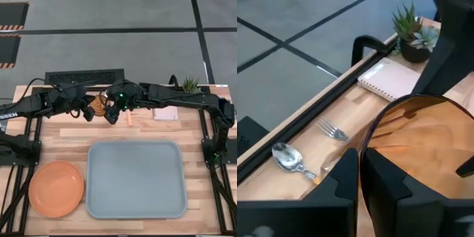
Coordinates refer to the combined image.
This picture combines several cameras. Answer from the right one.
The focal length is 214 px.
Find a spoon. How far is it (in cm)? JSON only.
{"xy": [288, 158], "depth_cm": 38.5}
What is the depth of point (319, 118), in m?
0.467
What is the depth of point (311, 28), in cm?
254.9
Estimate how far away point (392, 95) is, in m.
0.500
